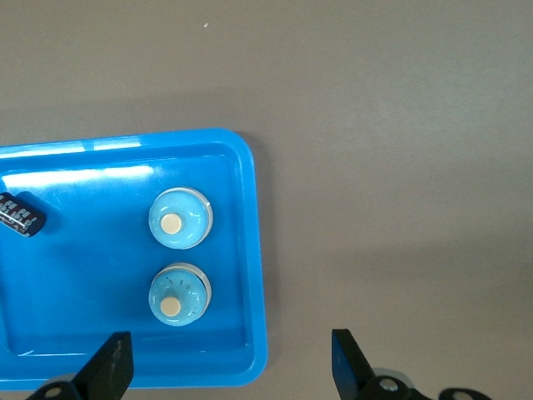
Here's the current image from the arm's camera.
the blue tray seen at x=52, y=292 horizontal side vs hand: left
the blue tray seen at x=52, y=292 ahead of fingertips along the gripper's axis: 21.7 centimetres
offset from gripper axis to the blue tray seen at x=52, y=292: 21.7 centimetres left / 5.6 centimetres down
